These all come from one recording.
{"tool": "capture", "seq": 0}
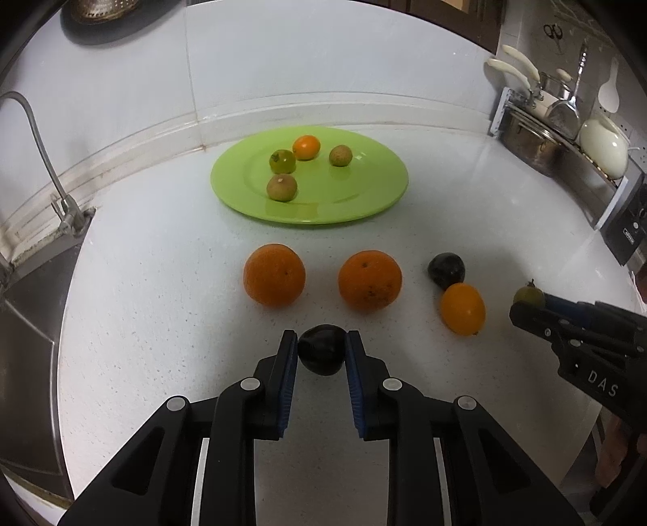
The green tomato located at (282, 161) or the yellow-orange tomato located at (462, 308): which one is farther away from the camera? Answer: the green tomato
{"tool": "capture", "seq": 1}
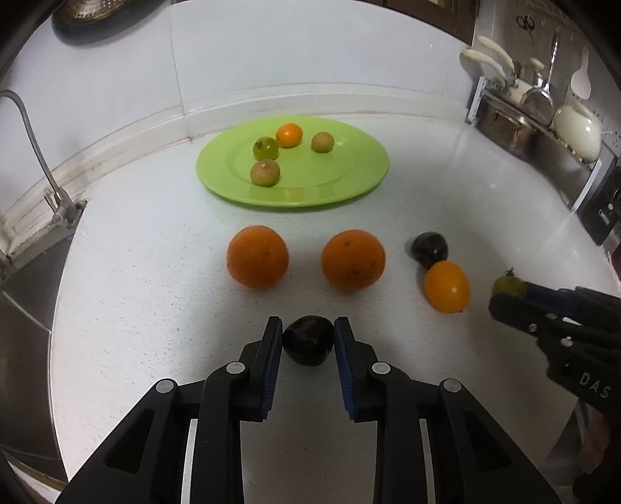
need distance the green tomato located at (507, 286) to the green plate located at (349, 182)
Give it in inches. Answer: roughly 6.3 inches
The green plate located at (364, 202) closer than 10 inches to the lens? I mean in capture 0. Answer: yep
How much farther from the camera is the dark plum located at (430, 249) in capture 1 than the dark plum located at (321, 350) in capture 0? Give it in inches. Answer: 1.7 inches
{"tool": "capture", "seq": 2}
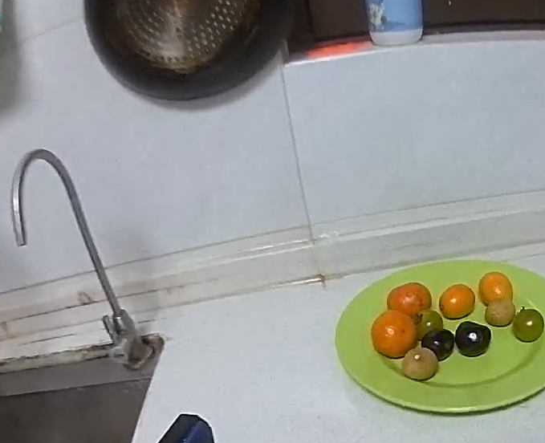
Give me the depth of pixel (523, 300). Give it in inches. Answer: roughly 16.2 inches
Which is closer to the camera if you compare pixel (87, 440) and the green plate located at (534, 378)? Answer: the green plate located at (534, 378)
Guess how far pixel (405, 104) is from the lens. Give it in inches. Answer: roughly 19.4 inches
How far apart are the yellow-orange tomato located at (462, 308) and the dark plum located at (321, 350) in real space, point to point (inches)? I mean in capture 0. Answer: roughly 3.7 inches
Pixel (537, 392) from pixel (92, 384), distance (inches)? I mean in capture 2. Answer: roughly 17.4 inches
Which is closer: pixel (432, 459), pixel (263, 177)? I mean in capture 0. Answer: pixel (432, 459)
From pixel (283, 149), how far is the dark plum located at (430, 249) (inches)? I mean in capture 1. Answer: roughly 8.1 inches
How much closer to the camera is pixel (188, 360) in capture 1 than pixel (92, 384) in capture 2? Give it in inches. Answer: 14.8 inches
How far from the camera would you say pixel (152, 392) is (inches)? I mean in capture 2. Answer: roughly 17.4 inches
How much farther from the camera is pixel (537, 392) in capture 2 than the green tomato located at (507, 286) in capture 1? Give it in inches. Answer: 7.3 inches
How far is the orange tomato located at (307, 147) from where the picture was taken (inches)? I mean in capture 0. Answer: roughly 10.2 inches
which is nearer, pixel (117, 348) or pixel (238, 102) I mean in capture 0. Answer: pixel (117, 348)
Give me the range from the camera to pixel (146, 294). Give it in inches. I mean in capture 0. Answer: roughly 6.4 inches
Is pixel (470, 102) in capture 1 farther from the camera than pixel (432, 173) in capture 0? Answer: yep
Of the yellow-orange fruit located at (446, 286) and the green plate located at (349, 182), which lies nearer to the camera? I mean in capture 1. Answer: the yellow-orange fruit
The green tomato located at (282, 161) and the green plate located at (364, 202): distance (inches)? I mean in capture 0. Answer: roughly 3.8 inches
